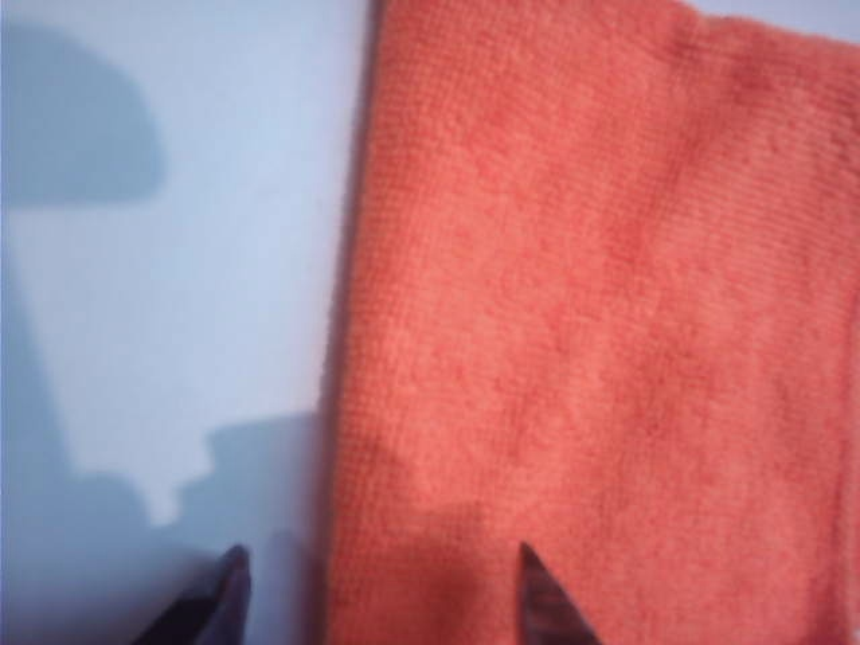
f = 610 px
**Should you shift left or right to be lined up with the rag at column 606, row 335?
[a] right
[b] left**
a

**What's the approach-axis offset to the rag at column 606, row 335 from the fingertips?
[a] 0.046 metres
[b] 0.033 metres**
a

